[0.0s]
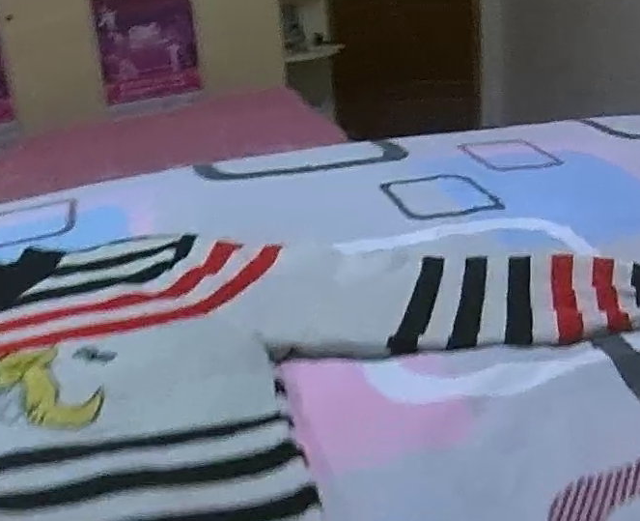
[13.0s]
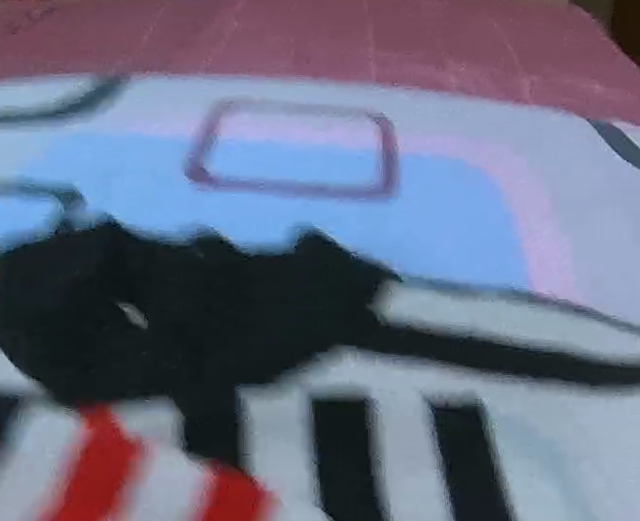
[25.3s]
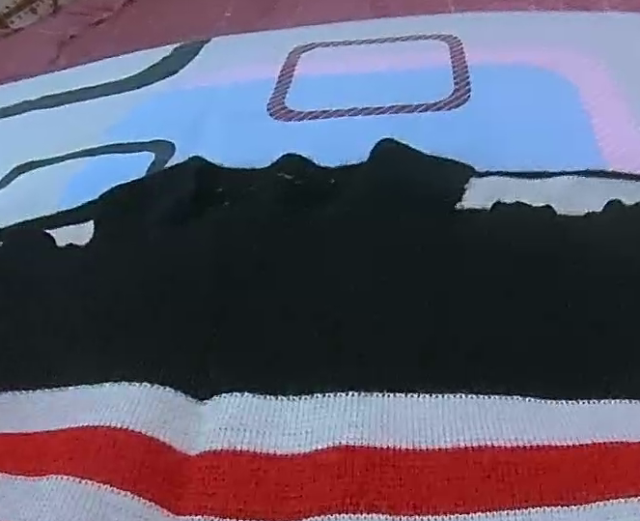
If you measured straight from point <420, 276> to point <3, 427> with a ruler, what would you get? around 13.8 cm
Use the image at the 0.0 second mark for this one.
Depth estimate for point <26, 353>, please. around 44.3 cm
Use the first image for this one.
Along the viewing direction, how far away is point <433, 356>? around 41.5 cm
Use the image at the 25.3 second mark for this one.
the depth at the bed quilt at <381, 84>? around 38.7 cm
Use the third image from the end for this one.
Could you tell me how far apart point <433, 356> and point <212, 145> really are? around 148.2 cm
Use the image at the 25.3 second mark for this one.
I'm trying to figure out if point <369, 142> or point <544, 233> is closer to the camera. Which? point <544, 233>
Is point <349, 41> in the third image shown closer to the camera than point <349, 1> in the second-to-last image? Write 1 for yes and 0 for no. 1
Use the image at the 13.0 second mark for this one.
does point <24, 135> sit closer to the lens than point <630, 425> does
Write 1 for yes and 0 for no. 0
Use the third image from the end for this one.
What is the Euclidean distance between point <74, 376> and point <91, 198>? around 37.4 cm
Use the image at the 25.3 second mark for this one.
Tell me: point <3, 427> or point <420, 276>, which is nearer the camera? point <3, 427>
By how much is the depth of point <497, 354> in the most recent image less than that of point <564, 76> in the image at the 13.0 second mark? 112.8 cm
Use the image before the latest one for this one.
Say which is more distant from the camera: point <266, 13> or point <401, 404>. point <266, 13>
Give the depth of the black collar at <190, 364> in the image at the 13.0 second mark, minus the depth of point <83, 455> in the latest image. 5.9 cm
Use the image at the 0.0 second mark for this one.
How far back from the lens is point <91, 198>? around 74.5 cm
